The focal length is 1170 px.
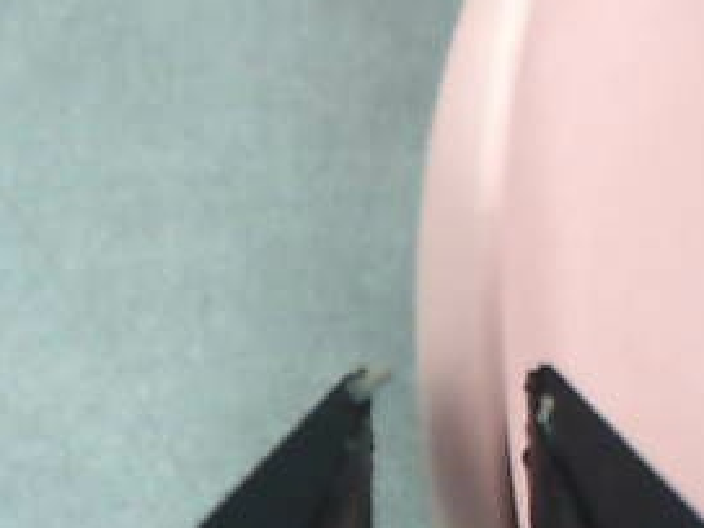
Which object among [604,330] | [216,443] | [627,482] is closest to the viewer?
[627,482]

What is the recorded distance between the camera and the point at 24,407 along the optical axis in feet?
1.081

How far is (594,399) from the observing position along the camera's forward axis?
0.506 ft

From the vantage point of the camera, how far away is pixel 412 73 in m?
0.305

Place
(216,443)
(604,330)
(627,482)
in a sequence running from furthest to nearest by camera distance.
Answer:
(216,443), (604,330), (627,482)

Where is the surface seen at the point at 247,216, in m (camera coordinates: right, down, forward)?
(-0.028, -0.013, 0.315)

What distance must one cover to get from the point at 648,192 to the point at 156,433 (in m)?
0.186

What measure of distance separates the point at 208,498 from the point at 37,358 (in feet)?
0.200

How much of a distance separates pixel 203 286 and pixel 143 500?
5.6 centimetres

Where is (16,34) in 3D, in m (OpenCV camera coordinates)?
(-0.095, -0.065, 0.338)

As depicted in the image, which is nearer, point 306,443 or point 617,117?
point 306,443

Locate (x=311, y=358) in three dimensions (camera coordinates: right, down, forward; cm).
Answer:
(-1.0, 2.4, 30.8)

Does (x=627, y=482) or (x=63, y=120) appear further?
(x=63, y=120)

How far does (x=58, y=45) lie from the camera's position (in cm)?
33.4

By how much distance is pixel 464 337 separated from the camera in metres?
0.130

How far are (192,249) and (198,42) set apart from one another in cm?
5.7

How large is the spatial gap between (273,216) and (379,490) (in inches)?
2.95

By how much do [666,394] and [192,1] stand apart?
20.1cm

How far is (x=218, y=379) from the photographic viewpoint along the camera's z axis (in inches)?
12.40

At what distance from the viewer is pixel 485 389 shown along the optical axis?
128mm

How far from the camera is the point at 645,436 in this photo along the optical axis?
0.163 metres

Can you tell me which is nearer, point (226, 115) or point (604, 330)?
point (604, 330)

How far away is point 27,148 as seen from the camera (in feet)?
1.097
